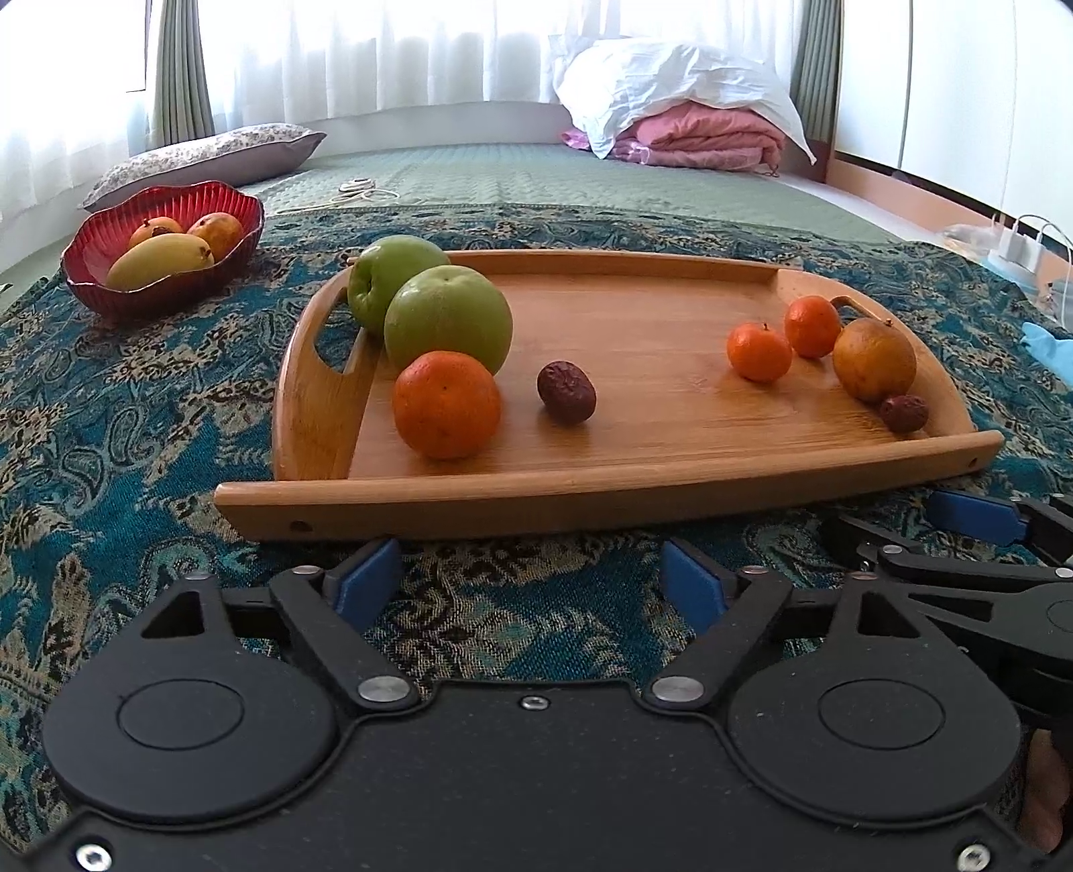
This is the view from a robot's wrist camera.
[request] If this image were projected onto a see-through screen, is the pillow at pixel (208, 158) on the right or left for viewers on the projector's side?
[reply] left
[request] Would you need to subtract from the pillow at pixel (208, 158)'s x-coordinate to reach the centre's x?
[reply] no
